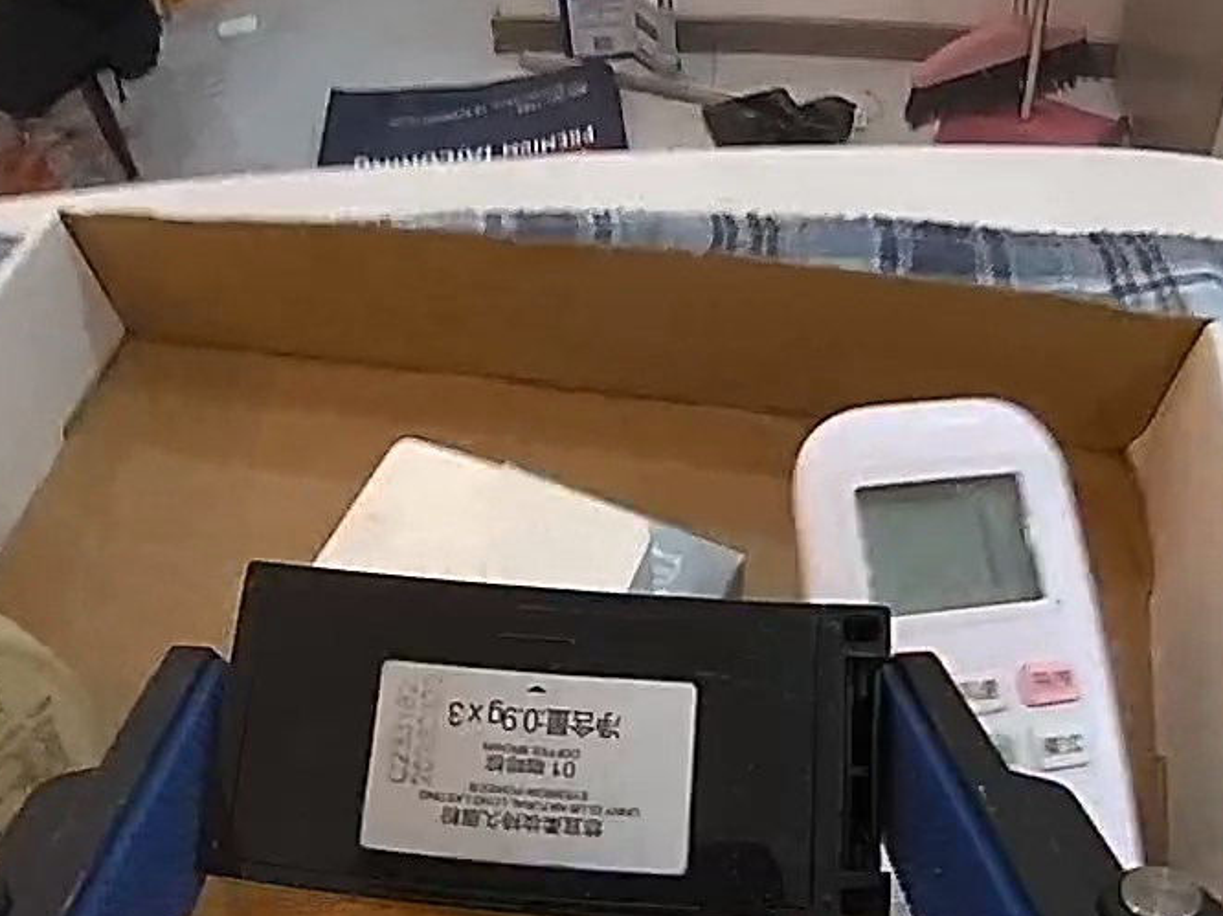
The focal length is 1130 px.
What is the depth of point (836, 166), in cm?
28.8
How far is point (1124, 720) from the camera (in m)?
0.169
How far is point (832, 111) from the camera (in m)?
1.478
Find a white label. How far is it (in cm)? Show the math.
Position in the image: (489, 768)
Edges: (371, 756), (692, 780)
Apparent size = sqrt((692 - 371)^2 + (780 - 756)^2) = 322 px
True size: about 3.1 cm
Distance from the camera = focal length * true size / apparent size = 1130 * 3.1 / 322 = 10.9 cm
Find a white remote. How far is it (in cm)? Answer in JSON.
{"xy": [937, 511], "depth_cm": 14.8}
